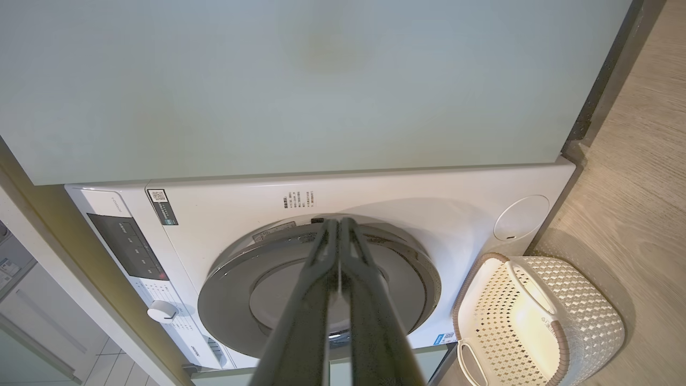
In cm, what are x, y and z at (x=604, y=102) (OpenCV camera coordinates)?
(43.2, -14.9, 40.6)

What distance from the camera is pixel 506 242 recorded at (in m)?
0.52

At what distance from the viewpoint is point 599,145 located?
1.380ft

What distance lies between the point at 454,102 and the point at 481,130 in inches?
2.56

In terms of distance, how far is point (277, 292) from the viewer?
1.694 feet

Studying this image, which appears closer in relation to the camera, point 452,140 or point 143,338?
point 452,140

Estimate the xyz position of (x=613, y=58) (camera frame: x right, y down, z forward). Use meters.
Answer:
(0.382, -0.189, 0.343)

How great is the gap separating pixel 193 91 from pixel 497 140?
0.41 m

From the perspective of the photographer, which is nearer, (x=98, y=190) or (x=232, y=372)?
(x=98, y=190)

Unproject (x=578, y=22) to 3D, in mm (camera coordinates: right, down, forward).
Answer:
(293, -212, 304)

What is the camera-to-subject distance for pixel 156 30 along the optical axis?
258 millimetres

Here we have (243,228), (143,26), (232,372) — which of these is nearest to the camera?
(143,26)

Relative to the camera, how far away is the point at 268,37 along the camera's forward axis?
0.28 metres

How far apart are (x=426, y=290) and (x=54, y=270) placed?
643 millimetres

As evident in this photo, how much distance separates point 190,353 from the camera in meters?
0.63

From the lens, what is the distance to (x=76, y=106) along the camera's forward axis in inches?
11.07

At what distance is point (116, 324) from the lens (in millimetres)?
518

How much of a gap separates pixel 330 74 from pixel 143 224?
1.139 feet

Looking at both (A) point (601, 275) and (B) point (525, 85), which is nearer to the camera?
(B) point (525, 85)

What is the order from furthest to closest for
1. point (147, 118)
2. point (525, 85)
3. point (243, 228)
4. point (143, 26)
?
point (243, 228) → point (525, 85) → point (147, 118) → point (143, 26)

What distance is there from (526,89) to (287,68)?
0.32 metres

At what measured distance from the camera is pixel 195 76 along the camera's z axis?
0.29m

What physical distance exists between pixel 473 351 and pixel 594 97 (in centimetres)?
55.7
